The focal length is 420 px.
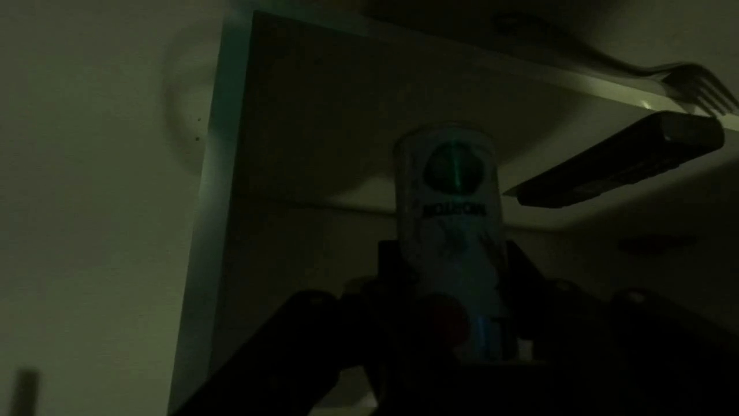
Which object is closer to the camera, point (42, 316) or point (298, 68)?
point (298, 68)

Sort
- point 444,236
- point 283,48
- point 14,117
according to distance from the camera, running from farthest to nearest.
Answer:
point 14,117 > point 283,48 > point 444,236

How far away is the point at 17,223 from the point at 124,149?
0.523 ft

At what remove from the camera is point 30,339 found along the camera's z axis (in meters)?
0.56

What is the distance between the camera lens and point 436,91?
0.907 feet

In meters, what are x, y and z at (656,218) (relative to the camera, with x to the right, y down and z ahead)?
(0.391, 0.012, 0.582)

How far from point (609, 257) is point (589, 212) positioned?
228 millimetres

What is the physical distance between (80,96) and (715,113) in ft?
2.17

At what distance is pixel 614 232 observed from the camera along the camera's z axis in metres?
0.69

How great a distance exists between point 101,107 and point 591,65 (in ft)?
1.86

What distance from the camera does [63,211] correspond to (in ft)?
1.82

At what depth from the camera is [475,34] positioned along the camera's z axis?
0.24 metres

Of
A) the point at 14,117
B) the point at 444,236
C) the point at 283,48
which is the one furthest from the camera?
the point at 14,117

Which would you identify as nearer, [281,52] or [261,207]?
[281,52]

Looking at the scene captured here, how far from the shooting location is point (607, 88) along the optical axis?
0.27 meters

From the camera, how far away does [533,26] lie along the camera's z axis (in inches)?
8.95

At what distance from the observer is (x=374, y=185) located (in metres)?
0.48

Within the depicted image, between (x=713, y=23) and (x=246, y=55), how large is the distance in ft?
0.79

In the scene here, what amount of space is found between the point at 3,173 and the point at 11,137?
4.6 centimetres

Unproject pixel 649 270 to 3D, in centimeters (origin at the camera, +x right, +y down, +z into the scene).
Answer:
(49.1, 10.6, 74.9)

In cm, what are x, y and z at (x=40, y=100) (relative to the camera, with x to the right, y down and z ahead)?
(-41.2, -13.6, 52.6)

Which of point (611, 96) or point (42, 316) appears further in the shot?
point (42, 316)

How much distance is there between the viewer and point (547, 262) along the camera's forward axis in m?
0.70
